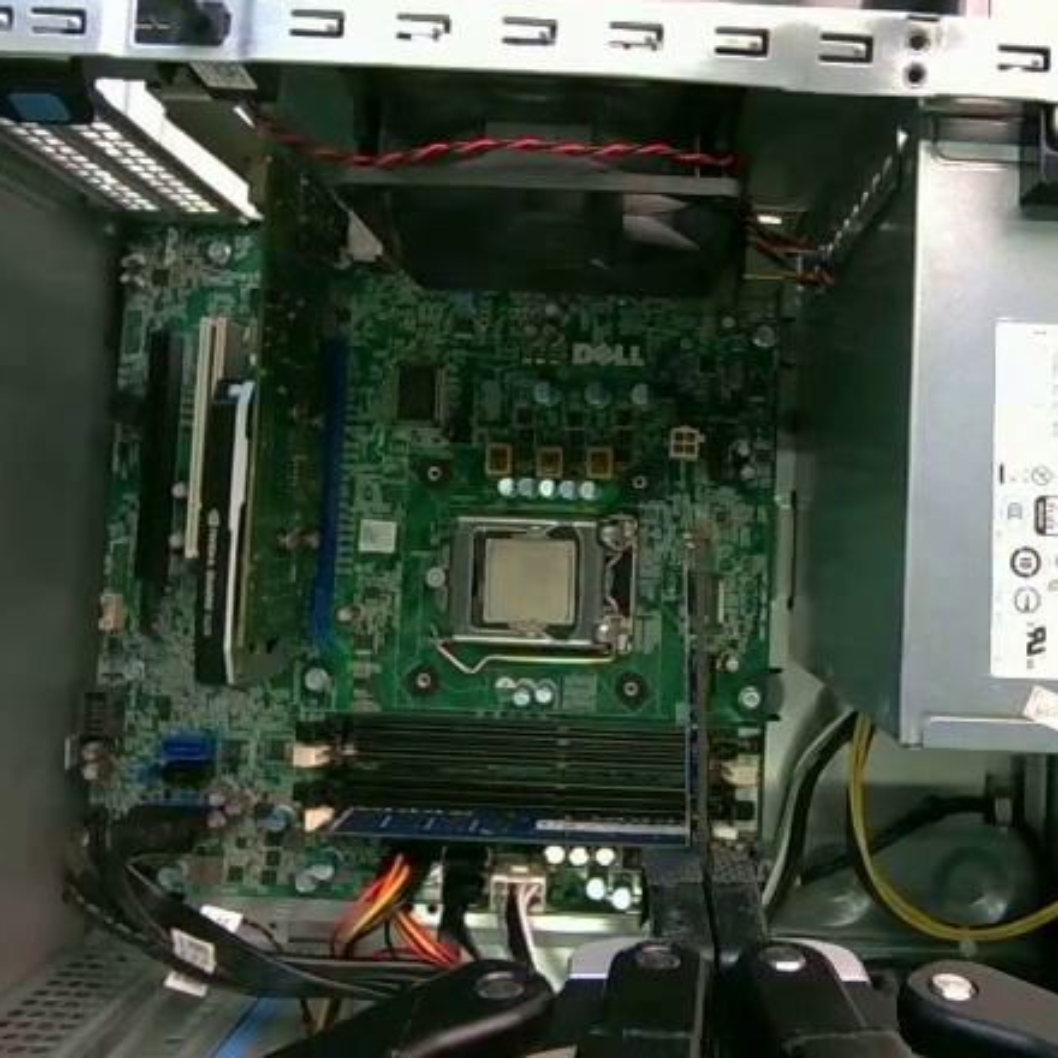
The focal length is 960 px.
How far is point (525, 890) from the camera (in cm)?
31.5
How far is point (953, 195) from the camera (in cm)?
21.1
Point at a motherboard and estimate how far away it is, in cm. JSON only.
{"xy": [441, 563], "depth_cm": 34.4}
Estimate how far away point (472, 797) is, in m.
0.338
